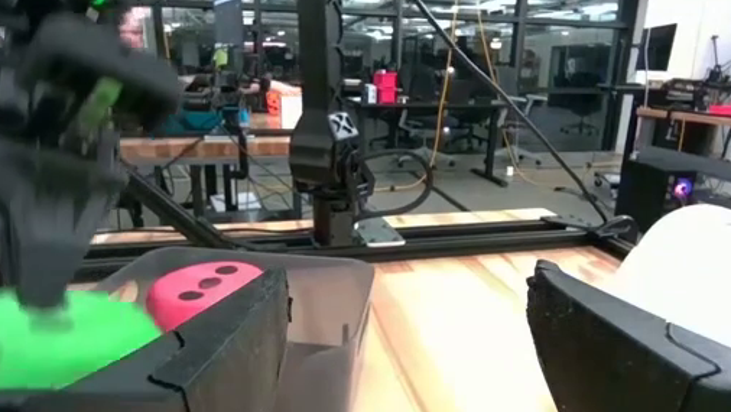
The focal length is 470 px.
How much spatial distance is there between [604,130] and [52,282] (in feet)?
18.26

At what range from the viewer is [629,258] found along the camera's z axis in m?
0.41

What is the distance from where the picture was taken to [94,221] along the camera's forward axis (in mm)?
239

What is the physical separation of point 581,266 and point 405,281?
0.23 m

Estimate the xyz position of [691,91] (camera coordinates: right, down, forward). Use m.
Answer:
(2.244, -0.785, 3.176)

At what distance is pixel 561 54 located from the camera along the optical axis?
15.538ft

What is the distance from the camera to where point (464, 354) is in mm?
400

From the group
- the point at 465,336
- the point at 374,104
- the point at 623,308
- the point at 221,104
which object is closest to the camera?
the point at 623,308

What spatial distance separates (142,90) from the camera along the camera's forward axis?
212 mm

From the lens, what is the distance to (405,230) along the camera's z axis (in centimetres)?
64.3

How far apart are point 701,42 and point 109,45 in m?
4.70

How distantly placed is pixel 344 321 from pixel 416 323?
0.10 m

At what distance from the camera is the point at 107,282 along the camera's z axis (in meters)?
0.35

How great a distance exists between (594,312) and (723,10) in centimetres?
472.0

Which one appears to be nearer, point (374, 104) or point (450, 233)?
point (450, 233)

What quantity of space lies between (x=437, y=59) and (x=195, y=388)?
4.23 metres

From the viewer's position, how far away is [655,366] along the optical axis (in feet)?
0.21

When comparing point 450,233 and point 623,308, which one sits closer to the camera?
point 623,308

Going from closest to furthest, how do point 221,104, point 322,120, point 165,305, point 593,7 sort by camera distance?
point 165,305, point 322,120, point 221,104, point 593,7

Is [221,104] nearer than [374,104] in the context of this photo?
Yes

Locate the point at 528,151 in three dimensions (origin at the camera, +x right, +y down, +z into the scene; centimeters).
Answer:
(166.4, -56.2, 478.0)

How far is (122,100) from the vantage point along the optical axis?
0.705ft

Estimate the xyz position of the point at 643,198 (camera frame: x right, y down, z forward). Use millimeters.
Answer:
(1868, -49, 3108)
